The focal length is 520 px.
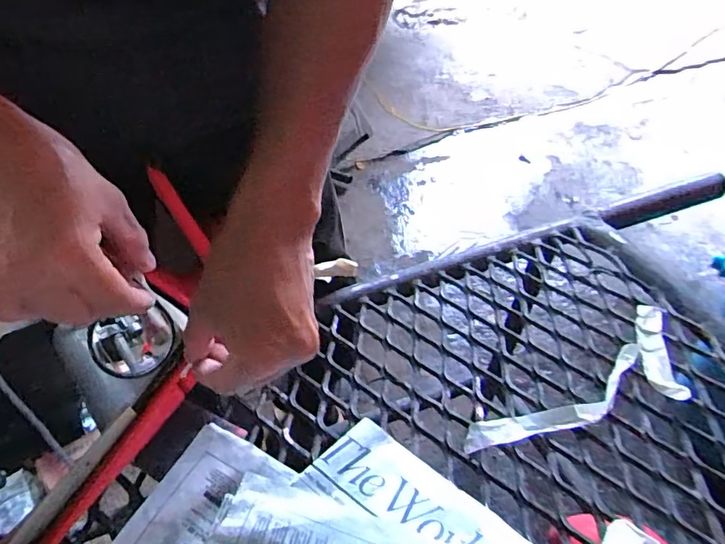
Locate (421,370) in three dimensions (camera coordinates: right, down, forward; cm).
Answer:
(4.8, 8.1, 42.9)

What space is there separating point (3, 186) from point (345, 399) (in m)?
0.271

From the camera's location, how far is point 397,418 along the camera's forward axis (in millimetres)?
398

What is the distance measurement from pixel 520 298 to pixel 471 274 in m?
0.050

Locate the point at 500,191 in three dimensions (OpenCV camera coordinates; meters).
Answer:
(0.385, -0.224, 1.470)

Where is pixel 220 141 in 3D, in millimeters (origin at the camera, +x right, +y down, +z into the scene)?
(-90, -83, 320)

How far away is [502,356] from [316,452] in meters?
0.176

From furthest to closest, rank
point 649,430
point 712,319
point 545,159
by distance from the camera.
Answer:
point 545,159 → point 712,319 → point 649,430

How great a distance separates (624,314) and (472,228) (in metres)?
0.904

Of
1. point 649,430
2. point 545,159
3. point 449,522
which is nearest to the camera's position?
point 449,522

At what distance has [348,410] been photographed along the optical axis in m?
0.397

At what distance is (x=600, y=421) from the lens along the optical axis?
395 mm

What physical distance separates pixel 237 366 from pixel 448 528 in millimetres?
174

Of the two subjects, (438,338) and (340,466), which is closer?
(340,466)

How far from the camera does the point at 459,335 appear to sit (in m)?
0.454

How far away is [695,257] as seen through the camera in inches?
49.52

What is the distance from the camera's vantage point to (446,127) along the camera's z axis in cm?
178.0

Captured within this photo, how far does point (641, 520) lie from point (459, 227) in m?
1.037

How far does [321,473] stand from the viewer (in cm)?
34.7

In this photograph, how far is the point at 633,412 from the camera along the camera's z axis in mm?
401

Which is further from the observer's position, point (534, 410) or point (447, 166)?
point (447, 166)

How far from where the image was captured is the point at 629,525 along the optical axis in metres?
0.336

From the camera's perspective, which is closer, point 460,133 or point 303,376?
point 303,376
